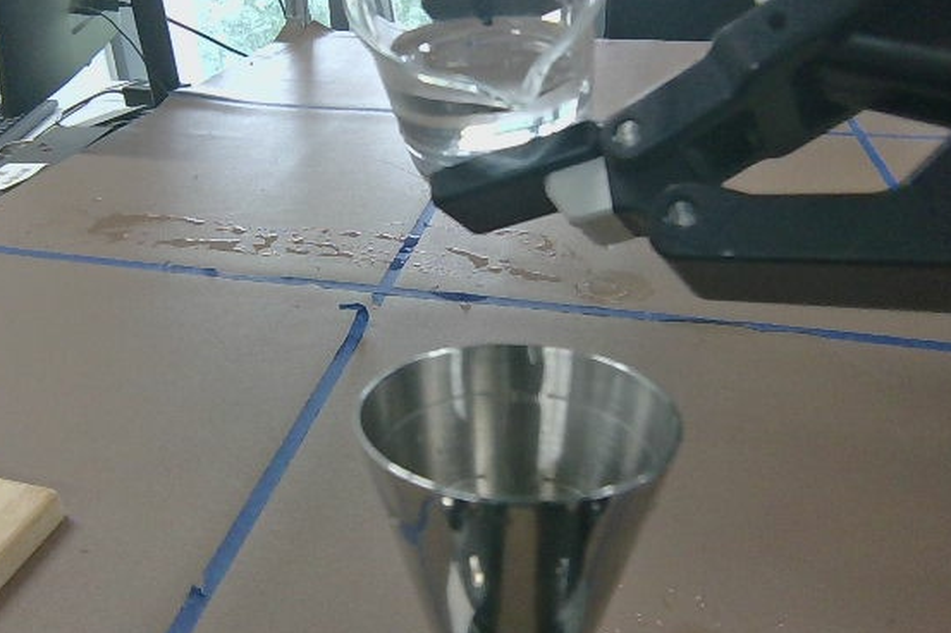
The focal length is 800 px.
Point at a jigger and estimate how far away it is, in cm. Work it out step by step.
Pixel: (527, 537)
Edges: (386, 505), (647, 505)
Size in pixels = 647 - 386 = 261 px
True size ≈ 5.6 cm
Depth = focal length * true size / size in pixels = 800 * 5.6 / 261 = 17.2 cm
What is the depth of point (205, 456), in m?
0.424
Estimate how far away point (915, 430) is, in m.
0.428
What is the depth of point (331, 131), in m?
0.884
